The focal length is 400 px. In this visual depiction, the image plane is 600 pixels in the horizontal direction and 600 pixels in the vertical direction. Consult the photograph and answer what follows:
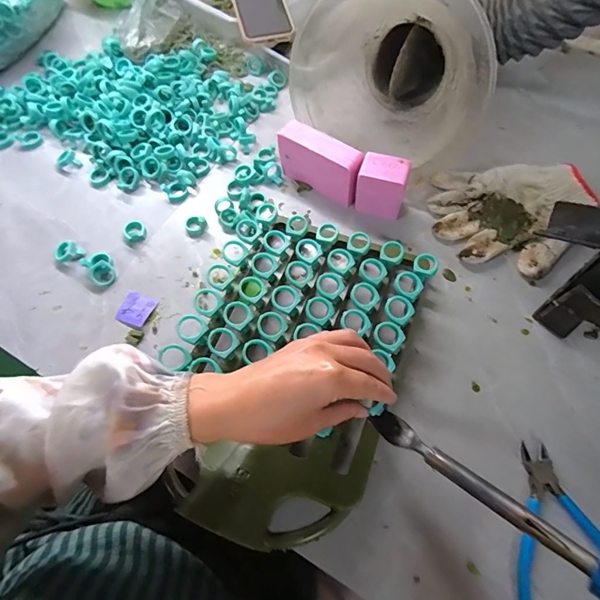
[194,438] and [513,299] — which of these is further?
[513,299]

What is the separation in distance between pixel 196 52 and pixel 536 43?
0.488 m

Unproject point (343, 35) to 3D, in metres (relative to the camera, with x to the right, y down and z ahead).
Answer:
(0.049, -0.302, 0.451)

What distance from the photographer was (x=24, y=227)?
52.6cm

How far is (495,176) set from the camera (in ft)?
1.652

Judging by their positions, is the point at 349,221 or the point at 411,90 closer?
the point at 349,221

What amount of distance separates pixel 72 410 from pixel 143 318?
0.650ft

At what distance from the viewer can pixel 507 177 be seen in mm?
500

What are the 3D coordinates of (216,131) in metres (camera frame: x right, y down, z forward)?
(-0.120, -0.244, 0.574)

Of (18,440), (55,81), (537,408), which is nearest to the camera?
(18,440)

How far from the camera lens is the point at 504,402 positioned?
39.5 centimetres

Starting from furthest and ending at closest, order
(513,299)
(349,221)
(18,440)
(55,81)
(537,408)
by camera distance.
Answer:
(55,81) > (349,221) > (513,299) > (537,408) > (18,440)

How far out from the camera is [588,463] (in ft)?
1.218

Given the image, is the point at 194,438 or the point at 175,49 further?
the point at 175,49

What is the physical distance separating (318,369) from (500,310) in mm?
268

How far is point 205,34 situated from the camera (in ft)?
2.192

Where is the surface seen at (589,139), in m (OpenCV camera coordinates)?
(0.399, -0.221, 0.546)

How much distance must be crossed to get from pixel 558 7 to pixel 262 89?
15.18 inches

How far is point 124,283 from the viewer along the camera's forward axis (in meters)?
0.476

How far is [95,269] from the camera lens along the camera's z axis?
1.568ft

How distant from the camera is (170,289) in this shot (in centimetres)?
47.3

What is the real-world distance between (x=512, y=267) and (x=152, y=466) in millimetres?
427

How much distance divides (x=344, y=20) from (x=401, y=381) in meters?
0.394
